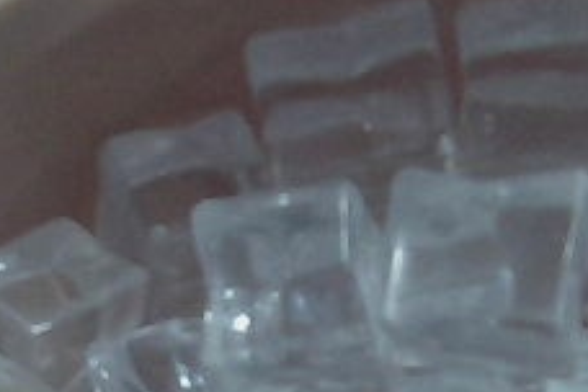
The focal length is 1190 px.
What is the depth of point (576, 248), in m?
0.15
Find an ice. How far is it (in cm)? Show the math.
Position in the image: (50, 295)
Edges: (0, 247), (101, 339)
Size in the image = sqrt((101 - 0)**2 + (339 - 247)**2) = 137 px
True size ~ 2.0 cm
Depth = focal length * true size / size in the image = 1190 * 2.0 / 137 = 17.4 cm
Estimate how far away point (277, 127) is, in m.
0.15
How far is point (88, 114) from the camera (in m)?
0.15
